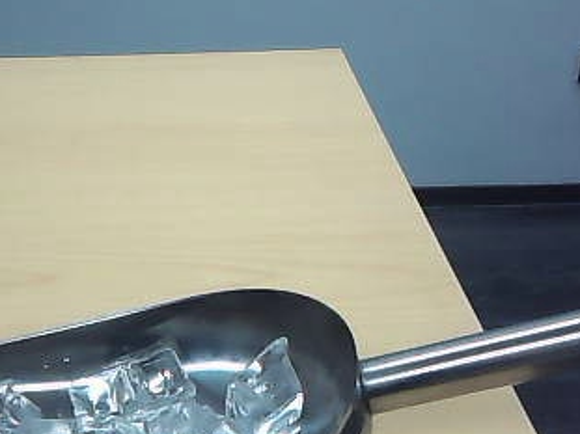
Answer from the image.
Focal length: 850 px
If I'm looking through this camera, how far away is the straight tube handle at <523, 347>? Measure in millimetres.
279 mm.
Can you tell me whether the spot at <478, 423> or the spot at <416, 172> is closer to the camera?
The spot at <478, 423>.
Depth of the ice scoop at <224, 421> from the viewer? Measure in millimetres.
300 mm.
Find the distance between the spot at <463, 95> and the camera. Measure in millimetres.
1993 mm.
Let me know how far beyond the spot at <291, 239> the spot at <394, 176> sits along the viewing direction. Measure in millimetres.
73 mm.
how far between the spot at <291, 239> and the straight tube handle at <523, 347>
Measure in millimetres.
203 mm.
